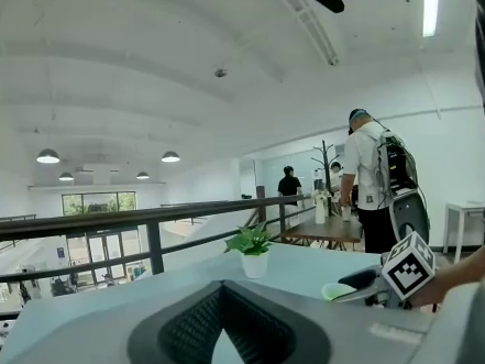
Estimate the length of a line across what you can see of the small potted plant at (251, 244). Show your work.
Real size ≈ 14.7 cm
Edge pixels: (240, 231), (266, 262)
Apparent size = √((266 - 240)² + (262 - 231)²) = 40 px
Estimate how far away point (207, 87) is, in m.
3.510
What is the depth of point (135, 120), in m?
4.283
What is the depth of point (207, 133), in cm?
516.4
